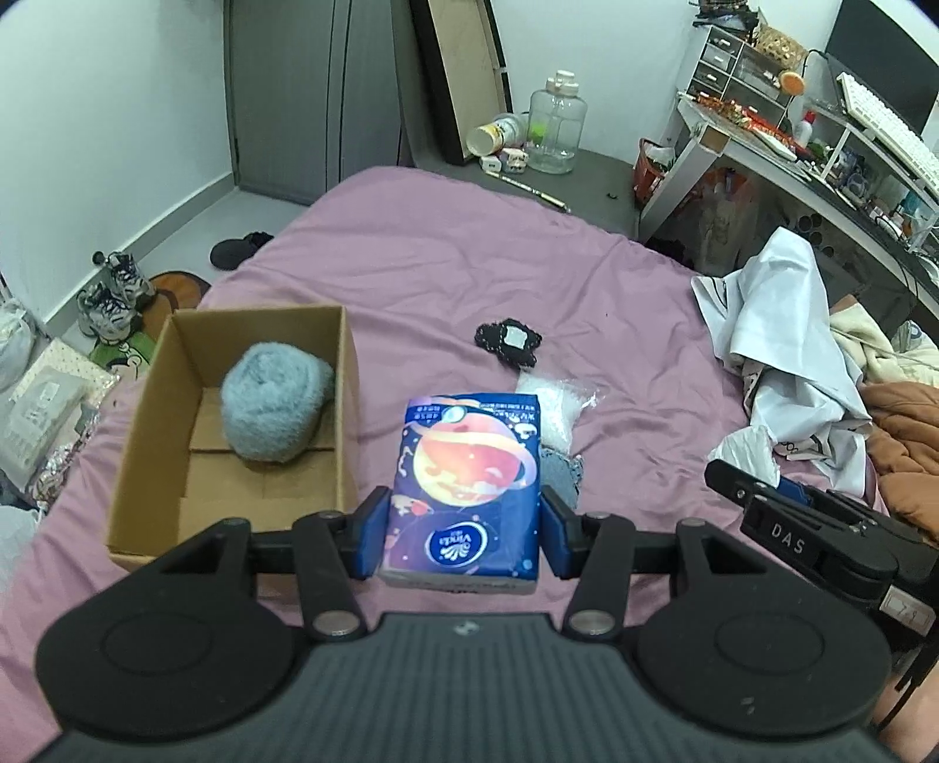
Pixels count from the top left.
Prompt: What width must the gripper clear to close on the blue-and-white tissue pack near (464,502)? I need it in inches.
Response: Around 1.8 inches

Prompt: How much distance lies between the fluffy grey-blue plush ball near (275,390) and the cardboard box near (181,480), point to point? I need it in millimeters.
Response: Around 123 millimeters

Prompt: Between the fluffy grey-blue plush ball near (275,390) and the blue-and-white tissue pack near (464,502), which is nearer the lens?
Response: The blue-and-white tissue pack

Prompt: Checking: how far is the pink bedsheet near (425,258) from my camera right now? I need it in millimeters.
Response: Around 513 millimeters

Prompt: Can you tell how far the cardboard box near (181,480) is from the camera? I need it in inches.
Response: Around 11.8 inches

